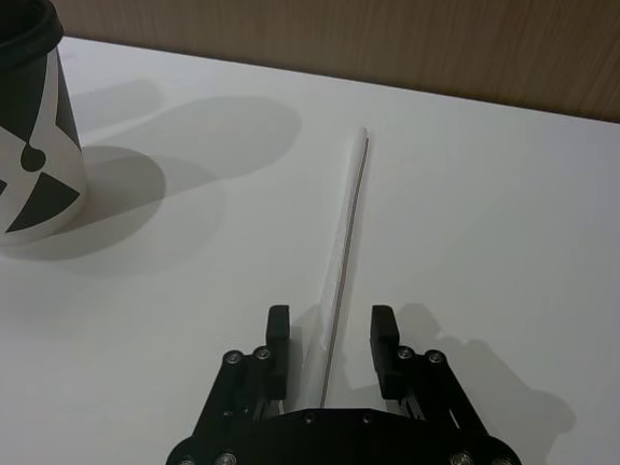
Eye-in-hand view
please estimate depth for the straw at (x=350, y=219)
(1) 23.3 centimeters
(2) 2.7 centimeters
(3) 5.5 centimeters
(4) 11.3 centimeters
1
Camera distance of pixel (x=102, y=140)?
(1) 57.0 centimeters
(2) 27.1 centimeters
2
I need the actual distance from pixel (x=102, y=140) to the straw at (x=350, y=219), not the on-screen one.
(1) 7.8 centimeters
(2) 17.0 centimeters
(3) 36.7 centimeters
2
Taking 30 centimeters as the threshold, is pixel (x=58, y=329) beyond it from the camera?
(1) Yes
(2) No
2
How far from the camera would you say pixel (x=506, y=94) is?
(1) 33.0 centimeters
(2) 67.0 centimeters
1
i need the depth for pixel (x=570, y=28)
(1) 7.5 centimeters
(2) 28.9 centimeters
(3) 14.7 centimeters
2
